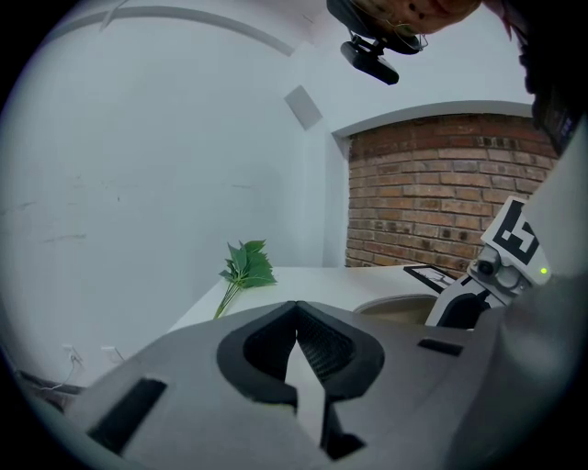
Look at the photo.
<question>The spot at pixel column 251, row 118 is how far from the camera (millimeters)?</question>
<answer>~526 millimetres</answer>
<question>In this picture, how far from the camera is the spot at pixel column 257, row 162 (millimeters)?</question>
<answer>~581 millimetres</answer>
<question>I'd like the distance from the camera to the spot at pixel column 240, row 201. Answer in millimeters.</question>
<answer>~557 millimetres</answer>
<question>Find the distance between the spot at pixel column 377, row 264 and the camera. Answer in millimeters.</question>
<answer>~680 millimetres</answer>
